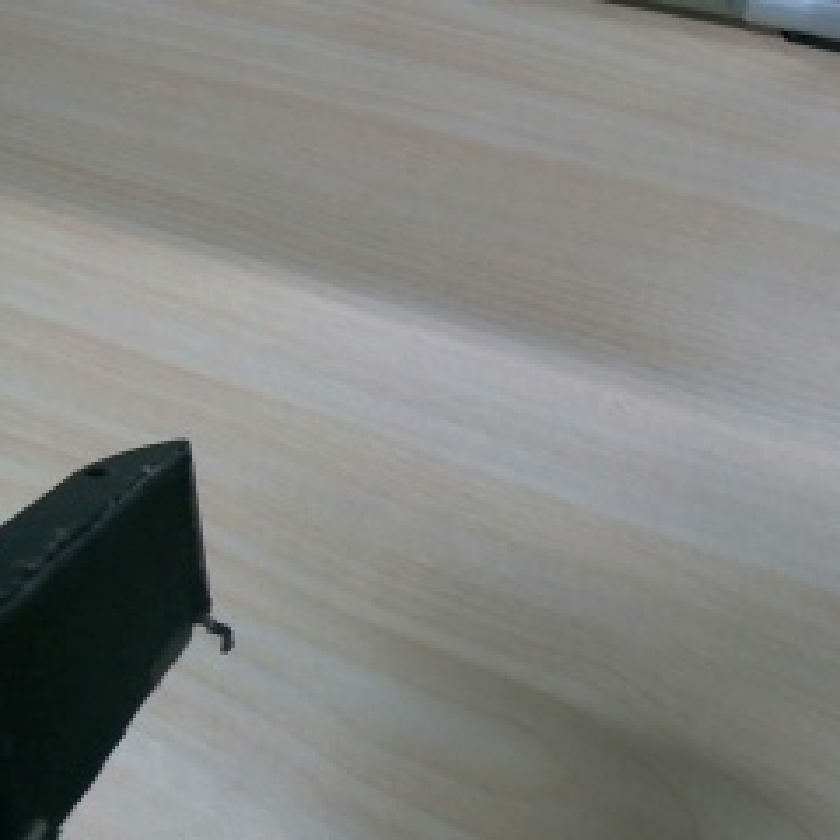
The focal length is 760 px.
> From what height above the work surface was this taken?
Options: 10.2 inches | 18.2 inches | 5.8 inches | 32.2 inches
5.8 inches
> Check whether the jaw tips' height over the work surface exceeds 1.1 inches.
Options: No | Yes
Yes
